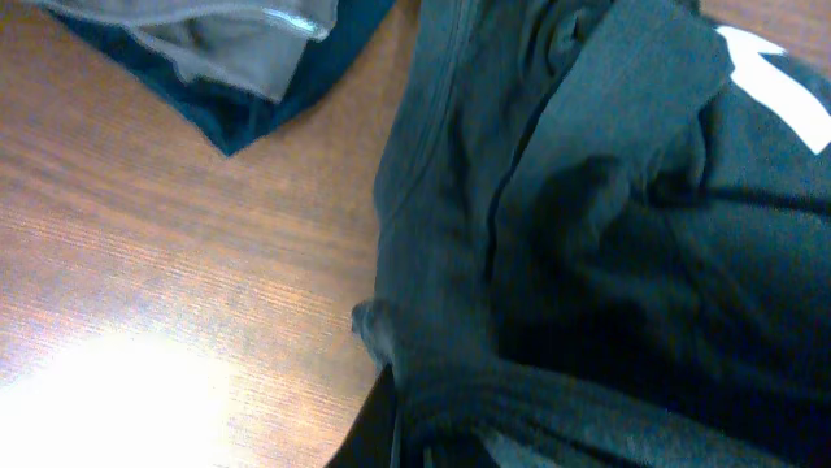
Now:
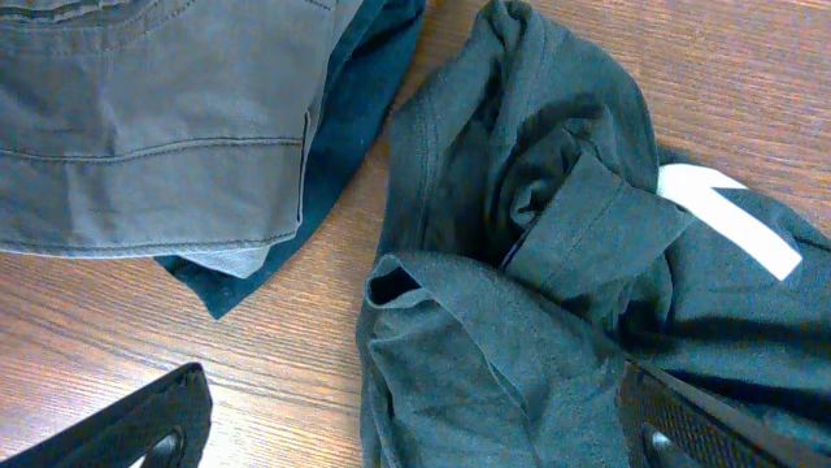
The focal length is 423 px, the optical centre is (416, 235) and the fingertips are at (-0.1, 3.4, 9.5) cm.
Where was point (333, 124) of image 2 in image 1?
out of view
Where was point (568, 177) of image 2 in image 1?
[615, 1]
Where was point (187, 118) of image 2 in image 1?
out of view
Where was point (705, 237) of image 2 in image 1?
[742, 103]
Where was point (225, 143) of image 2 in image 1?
out of view
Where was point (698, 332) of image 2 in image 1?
[733, 195]
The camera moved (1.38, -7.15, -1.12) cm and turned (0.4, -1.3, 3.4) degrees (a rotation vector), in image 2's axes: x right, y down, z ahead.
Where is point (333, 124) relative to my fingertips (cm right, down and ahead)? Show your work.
In image 1: out of view, so can't triangulate
Depth by eye ~ 21.6 cm
Right of the camera = (x - centre x) * depth / focal length = (333 - 416) * 21.6 / 423 = -4.2 cm
Down from the camera = (y - centre y) * depth / focal length = (124 - 235) * 21.6 / 423 = -5.7 cm
From the fingertips = (right, down, depth) - fingertips = (-4.2, -5.7, 21.6) - (-0.1, 3.4, 9.5) = (-4.1, -9.1, 12.1) cm
Between the fingers? no
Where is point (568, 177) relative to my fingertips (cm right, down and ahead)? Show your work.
In image 1: (615, 1)
Lens distortion: small
Corrected for the turn = (615, 1) rotated by (-0.4, 1.3, -3.4) degrees = (612, -9)
Shift in y = -9 - 177 = -186 px
Pixels from centre = -9 - 235 = -244 px
Depth = (focal length * move down - pixels from centre * move ahead) / shift = (423 * (-7.15) - (-244) * (-1.12)) / (-186) = (-3024.45 - 273.28) / (-186) = -3297.73 / (-186) = 17.7 cm
Right of the camera = (x - centre x) * depth / focal length = (568 - 416) * 17.7 / 423 = 6.4 cm
Down from the camera = (y - centre y) * depth / focal length = (177 - 235) * 17.7 / 423 = -2.4 cm
From the fingertips = (right, down, depth) - fingertips = (6.4, -2.4, 17.7) - (-0.1, 3.4, 9.5) = (6.5, -5.8, 8.2) cm
Between the fingers? no
